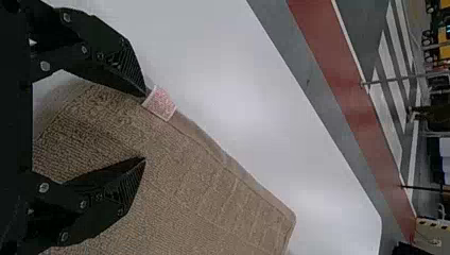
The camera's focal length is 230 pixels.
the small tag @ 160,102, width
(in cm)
2.6cm

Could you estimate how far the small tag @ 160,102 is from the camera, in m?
0.202m

